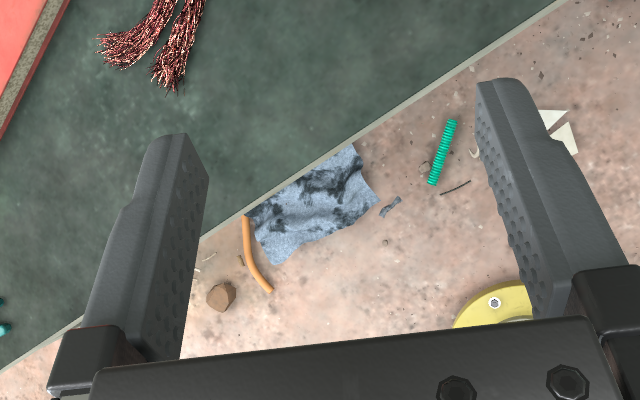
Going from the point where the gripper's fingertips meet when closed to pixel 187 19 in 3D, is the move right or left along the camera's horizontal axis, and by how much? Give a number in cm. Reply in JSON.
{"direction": "left", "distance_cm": 10.7}

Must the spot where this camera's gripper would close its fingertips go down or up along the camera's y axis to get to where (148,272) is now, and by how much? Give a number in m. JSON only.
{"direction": "down", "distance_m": 0.030}

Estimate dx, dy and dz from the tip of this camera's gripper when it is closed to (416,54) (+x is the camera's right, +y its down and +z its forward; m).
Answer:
(0.064, -0.085, 0.235)

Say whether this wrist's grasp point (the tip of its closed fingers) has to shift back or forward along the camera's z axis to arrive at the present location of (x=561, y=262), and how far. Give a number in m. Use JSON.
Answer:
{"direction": "back", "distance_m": 0.045}

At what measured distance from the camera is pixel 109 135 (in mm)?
458

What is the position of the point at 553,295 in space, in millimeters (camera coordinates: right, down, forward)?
(38, 15, 84)

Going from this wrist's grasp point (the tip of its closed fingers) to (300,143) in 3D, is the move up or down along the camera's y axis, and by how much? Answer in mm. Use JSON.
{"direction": "up", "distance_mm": 27}

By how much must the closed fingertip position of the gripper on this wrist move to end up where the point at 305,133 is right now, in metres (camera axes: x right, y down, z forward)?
(-0.014, -0.034, 0.270)

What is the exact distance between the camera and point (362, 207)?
127.8 cm

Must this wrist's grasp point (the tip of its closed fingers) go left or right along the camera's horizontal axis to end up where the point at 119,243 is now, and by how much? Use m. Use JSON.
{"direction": "left", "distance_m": 0.043}

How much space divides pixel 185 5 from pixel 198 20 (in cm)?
1.4

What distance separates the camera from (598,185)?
3.627ft

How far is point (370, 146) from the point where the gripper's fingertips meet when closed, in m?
1.13

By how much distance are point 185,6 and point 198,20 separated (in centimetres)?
1.4

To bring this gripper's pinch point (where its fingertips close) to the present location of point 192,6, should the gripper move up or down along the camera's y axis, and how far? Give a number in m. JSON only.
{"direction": "up", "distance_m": 0.134}

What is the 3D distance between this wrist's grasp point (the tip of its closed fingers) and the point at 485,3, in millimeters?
267

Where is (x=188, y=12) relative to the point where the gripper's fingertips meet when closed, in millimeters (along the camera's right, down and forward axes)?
(-105, -129, 276)

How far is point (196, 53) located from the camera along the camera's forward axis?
0.42m

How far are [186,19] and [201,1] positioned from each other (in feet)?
0.06

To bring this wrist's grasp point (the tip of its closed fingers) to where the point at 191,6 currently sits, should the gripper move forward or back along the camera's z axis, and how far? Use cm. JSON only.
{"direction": "forward", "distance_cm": 27.5}
